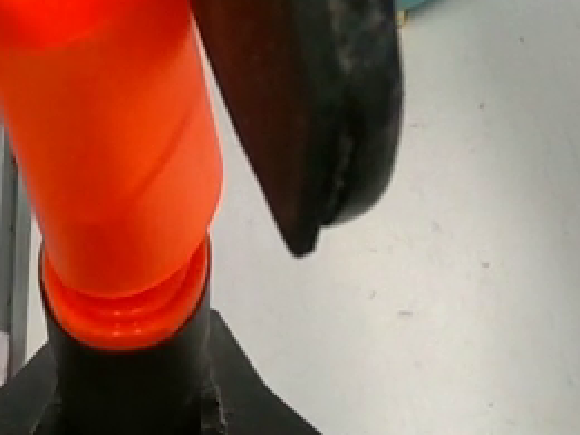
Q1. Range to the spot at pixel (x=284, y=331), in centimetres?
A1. Close to 43.8 centimetres.

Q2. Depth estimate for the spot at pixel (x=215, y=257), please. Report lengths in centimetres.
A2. 46.9 centimetres from the camera.

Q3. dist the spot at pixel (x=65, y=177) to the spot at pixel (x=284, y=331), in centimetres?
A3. About 37.2 centimetres.

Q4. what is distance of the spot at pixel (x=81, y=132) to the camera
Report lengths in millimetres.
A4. Estimated at 67 millimetres.

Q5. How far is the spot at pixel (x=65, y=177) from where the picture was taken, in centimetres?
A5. About 7.1 centimetres.

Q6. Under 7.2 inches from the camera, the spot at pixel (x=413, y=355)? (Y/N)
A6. N

